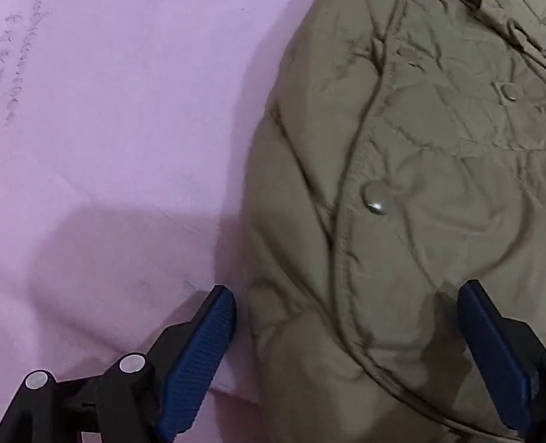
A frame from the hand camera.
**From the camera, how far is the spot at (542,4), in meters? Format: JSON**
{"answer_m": 0.221}

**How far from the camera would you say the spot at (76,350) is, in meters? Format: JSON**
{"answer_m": 0.108}

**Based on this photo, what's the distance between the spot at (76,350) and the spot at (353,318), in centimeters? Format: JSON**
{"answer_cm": 9.4}

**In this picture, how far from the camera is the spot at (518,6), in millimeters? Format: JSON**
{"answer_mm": 203}

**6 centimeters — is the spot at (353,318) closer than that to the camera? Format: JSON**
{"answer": false}

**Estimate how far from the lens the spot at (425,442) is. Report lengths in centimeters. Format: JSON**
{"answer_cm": 9.4}

